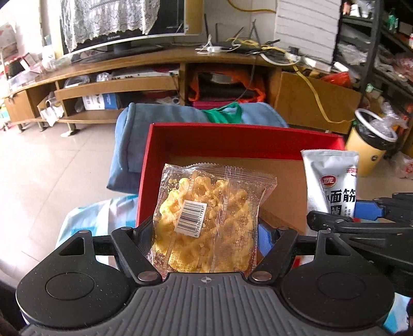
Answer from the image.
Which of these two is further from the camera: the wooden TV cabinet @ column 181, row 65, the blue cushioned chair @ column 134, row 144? The wooden TV cabinet.
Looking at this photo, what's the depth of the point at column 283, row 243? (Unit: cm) 8.2 centimeters.
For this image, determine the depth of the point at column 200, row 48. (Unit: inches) 29.3 inches.
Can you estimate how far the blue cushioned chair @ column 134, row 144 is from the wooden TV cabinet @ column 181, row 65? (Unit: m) 0.530 meters.
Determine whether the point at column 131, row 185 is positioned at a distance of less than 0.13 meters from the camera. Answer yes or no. No.
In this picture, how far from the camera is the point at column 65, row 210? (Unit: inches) 21.9 inches.
